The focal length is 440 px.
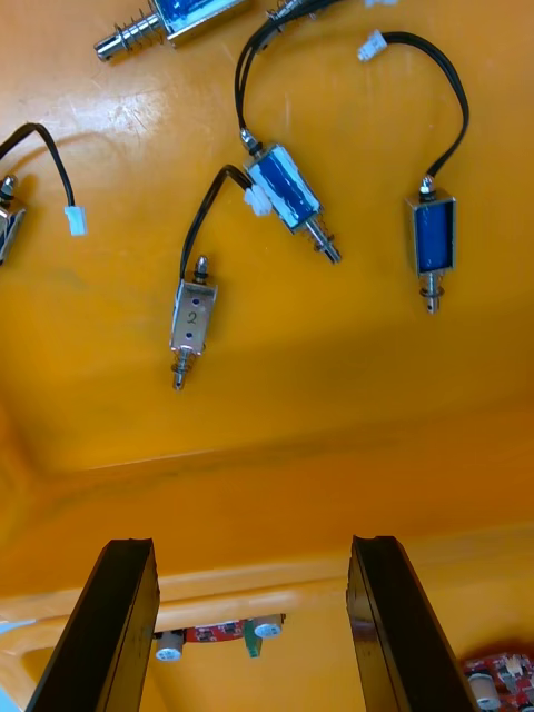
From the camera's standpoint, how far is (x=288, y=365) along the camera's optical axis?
0.20m

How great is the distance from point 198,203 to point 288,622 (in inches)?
10.33

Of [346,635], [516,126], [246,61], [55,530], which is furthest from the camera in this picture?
[346,635]

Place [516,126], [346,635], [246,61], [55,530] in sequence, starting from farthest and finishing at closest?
[346,635], [55,530], [516,126], [246,61]

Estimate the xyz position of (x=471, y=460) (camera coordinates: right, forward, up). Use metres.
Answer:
(0.095, 0.192, -0.051)

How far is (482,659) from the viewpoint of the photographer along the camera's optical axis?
0.961 feet

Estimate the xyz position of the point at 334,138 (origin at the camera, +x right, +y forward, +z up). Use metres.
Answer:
(0.029, 0.163, 0.077)

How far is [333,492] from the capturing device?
0.19 metres

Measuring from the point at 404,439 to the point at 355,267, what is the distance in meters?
0.09

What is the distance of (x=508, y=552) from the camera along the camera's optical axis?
166 millimetres

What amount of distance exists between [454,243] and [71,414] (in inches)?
7.27

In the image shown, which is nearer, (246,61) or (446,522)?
(246,61)

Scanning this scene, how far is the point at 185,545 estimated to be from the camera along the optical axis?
0.18 m

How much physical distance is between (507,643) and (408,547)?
0.22m

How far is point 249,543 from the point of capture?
0.17m

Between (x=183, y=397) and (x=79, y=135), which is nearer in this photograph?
(x=79, y=135)

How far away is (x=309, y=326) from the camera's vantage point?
0.20m

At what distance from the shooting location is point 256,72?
0.15m

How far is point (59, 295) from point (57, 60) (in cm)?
8.6

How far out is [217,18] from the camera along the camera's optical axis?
0.14 meters

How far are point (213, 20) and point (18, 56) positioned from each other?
68 mm

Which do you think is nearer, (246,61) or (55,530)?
(246,61)

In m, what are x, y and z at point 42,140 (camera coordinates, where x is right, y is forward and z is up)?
(-0.078, 0.159, 0.075)
